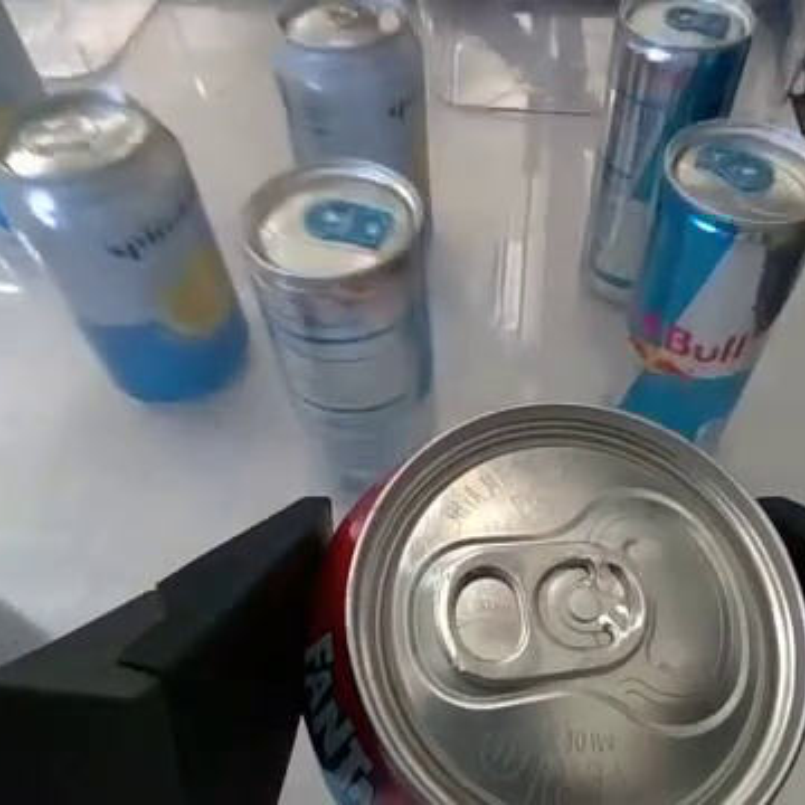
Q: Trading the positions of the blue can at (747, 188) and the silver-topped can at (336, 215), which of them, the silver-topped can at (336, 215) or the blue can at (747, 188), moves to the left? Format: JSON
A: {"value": "the blue can"}
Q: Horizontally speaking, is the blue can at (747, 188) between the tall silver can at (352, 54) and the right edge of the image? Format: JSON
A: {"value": "yes"}
